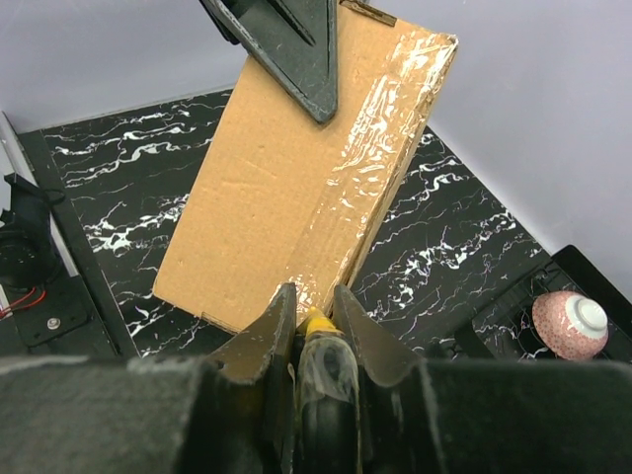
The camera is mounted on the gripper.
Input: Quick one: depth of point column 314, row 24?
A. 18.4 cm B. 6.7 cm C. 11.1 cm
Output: A. 18.4 cm
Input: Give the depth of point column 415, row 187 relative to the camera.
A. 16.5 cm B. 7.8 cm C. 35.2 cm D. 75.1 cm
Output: D. 75.1 cm
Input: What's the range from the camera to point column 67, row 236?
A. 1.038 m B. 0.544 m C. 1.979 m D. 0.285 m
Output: B. 0.544 m
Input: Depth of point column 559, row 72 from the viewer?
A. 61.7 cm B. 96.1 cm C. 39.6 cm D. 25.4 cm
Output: A. 61.7 cm
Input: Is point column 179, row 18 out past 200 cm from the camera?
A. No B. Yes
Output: A. No
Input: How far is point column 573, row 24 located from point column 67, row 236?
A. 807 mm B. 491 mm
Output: A. 807 mm
